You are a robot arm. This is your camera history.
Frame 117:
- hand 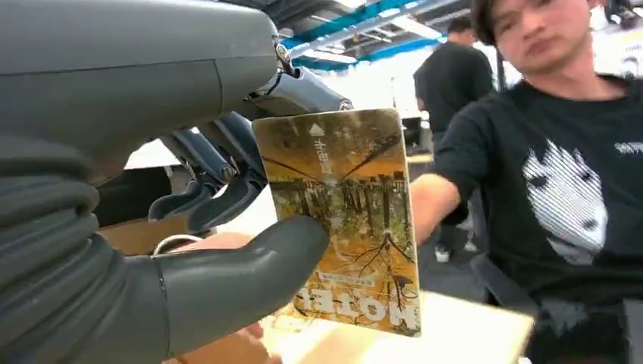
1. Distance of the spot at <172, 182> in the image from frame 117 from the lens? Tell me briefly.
Maybe 29.5 in.
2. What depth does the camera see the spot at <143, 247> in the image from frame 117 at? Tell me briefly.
27.1 in from the camera.
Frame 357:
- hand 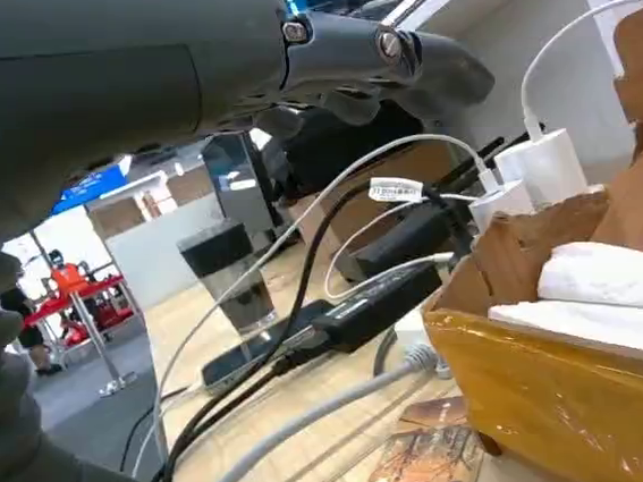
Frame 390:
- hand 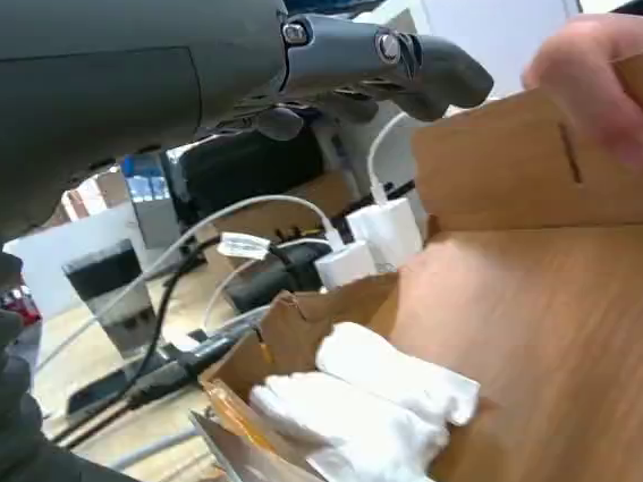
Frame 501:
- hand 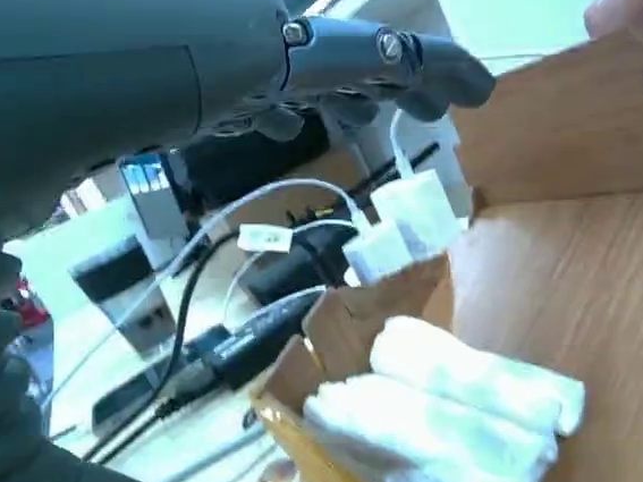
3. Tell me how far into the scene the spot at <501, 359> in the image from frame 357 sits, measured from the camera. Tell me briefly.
The depth is 5.9 in.
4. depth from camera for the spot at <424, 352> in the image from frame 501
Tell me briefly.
Maybe 7.1 in.
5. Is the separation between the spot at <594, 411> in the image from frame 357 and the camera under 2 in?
no
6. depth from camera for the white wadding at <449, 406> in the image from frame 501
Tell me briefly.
Looks like 6.3 in.
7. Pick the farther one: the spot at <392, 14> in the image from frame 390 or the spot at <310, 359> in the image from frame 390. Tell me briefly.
The spot at <392, 14> in the image from frame 390.
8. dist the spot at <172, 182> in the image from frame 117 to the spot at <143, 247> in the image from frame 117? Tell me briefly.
Approximately 6.2 in.
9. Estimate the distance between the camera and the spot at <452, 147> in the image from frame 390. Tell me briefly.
Somewhere near 9.1 in.
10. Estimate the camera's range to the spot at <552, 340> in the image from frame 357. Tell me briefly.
Depth: 4.9 in.
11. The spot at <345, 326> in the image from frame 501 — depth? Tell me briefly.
It's 8.1 in away.
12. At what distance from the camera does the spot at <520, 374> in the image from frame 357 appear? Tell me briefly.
Roughly 5.6 in.
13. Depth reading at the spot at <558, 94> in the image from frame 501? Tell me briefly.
Roughly 7.0 in.
